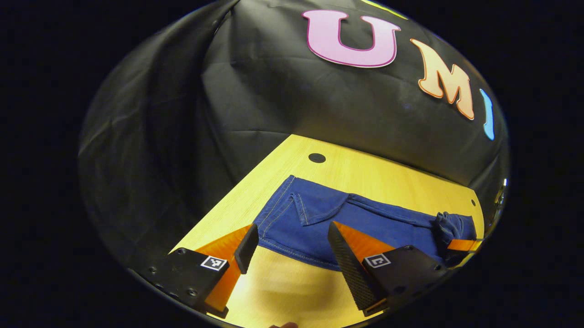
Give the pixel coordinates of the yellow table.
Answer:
(365,171)

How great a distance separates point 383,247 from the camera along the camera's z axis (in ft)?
0.251

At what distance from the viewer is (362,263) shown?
0.062m

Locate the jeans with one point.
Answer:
(365, 218)

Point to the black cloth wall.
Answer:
[255,91]

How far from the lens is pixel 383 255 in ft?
0.201

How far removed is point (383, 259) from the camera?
0.185 ft

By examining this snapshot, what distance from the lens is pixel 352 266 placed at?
6.6 cm
